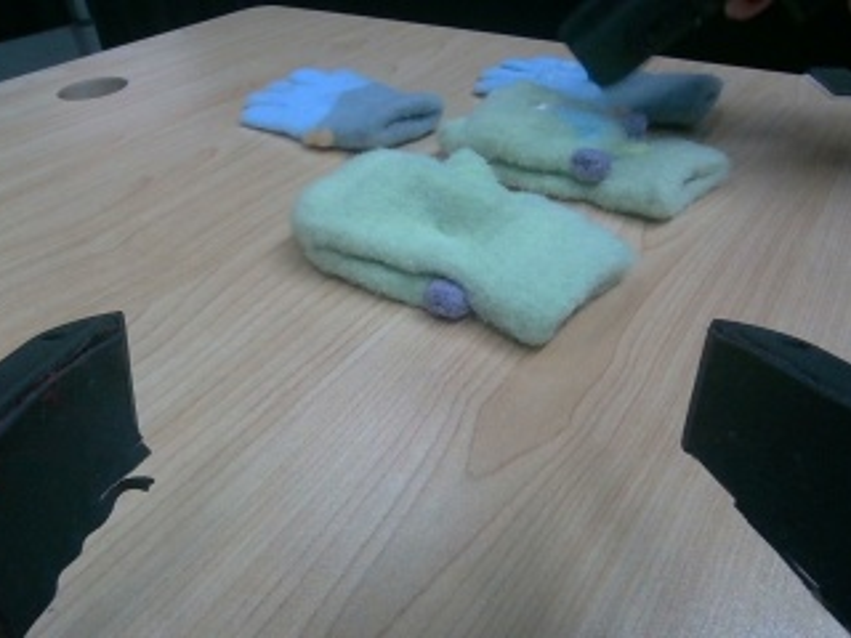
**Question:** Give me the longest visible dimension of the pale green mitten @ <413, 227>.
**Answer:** Around 0.108 m

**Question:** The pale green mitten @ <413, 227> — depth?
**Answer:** Around 0.205 m

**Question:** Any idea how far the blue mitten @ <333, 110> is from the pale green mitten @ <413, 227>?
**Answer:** Around 0.144 m

